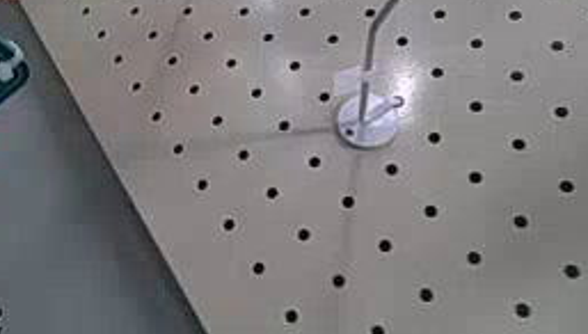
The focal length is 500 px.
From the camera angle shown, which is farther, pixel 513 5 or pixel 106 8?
pixel 106 8

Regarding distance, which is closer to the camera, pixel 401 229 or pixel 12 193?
pixel 401 229

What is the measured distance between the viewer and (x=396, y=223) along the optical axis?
0.258 m

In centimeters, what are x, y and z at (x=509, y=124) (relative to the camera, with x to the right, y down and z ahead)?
(11.1, -2.3, 27.0)

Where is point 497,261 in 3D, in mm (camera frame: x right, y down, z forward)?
(94, 44, 246)

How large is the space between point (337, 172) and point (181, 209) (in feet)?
0.291

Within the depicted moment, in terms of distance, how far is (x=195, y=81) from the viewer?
0.306m

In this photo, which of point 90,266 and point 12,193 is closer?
point 90,266

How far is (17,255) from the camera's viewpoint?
308 mm

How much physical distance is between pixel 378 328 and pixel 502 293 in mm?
58

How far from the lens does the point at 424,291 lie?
0.805 feet

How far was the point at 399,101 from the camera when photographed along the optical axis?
283 mm

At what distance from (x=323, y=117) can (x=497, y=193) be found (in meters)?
0.097

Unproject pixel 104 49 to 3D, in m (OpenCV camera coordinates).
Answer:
(-0.132, -0.082, 0.326)

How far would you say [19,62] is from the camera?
0.758 feet

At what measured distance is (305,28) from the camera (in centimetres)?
31.0

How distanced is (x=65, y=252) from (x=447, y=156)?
0.772 feet

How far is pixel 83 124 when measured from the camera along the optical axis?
0.338 metres

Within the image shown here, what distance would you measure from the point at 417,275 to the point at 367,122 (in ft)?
0.276

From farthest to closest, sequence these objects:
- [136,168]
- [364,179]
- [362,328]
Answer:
[136,168]
[364,179]
[362,328]

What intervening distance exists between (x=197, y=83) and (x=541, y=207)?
20.0 cm

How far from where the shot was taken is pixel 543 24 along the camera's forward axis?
0.950ft

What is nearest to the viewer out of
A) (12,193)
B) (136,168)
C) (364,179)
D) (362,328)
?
(362,328)
